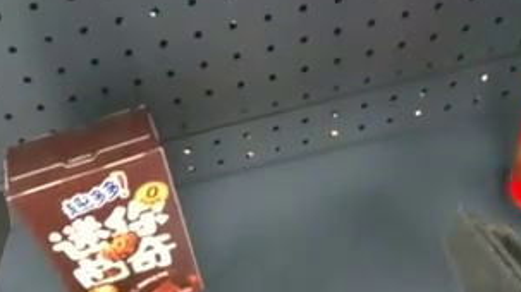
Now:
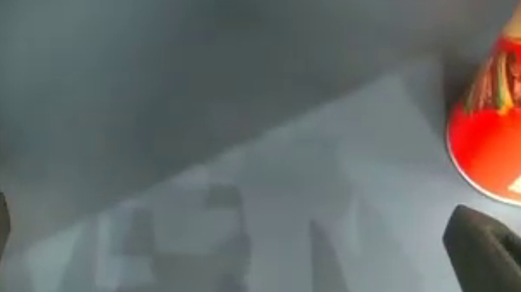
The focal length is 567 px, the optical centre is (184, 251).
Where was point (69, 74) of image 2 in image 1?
[264, 242]
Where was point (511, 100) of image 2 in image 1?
out of view
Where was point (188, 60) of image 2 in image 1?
[352, 250]
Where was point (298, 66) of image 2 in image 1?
[433, 270]
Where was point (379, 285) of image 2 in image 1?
out of view
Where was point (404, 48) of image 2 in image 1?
hidden
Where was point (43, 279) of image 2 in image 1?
out of view
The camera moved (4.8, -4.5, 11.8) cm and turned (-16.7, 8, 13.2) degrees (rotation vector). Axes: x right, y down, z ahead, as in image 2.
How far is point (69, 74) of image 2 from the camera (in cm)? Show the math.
Same point in image 1: (264, 242)
Lens distortion: small
Without the rotation = (264, 242) rotated by (16.7, -8, -13.2) degrees = (163, 63)
Parallax in x = 163 - 69 = 94 px
Pixels from centre = 163 - 184 = -21 px
Depth = (focal length * move right - pixels from centre * move ahead) / parallax = (567 * 4.8 - (-21) * 11.8) / 94 = (2721.6 - (-247.8)) / 94 = 2969.4 / 94 = 31.6 cm
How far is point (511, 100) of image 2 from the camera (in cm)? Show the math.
Same point in image 1: out of view, so can't triangulate
Estimated depth ≈ 21.2 cm
